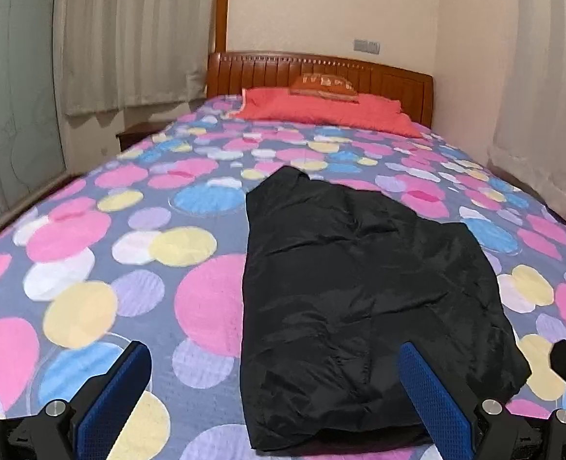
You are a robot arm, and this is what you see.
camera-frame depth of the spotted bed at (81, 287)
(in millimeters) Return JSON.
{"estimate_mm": 323}

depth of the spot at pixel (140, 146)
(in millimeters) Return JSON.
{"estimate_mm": 947}

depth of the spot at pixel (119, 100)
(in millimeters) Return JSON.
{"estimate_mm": 1749}

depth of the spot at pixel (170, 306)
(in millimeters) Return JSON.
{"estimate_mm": 313}

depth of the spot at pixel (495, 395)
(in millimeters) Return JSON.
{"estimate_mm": 158}

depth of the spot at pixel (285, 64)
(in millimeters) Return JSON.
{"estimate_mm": 1703}

